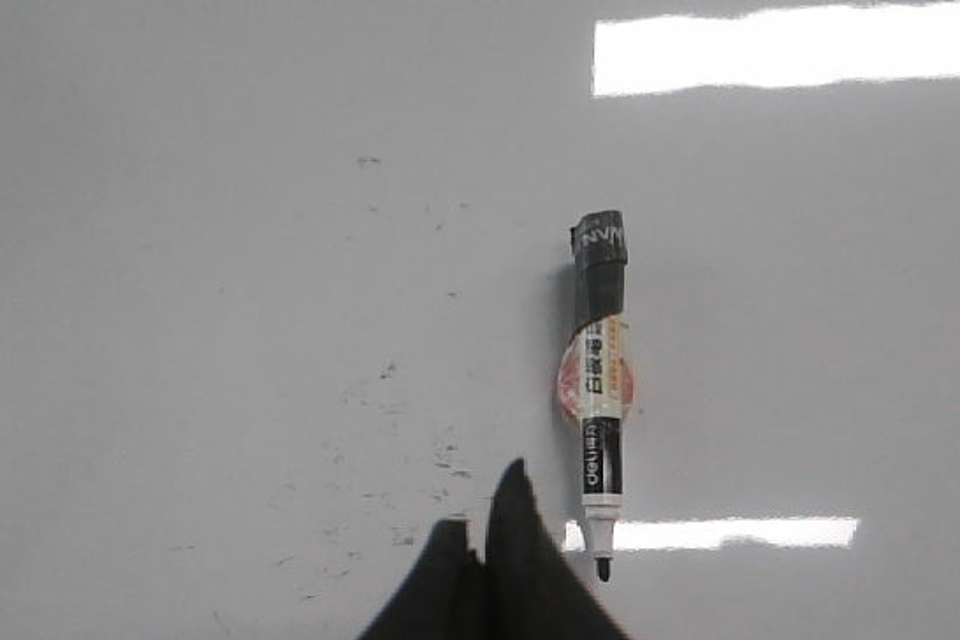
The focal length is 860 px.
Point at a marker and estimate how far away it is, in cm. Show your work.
Position in the image: (593, 368)
Edge pixels: (596, 213), (596, 568)
Size in pixels = 568 - 213 = 355 px
Actual size ≈ 13.3 cm
Distance = focal length * actual size / size in pixels = 860 * 13.3 / 355 = 32.2 cm
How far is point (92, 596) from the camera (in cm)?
32.9
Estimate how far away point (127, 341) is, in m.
0.350
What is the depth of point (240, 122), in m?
0.371
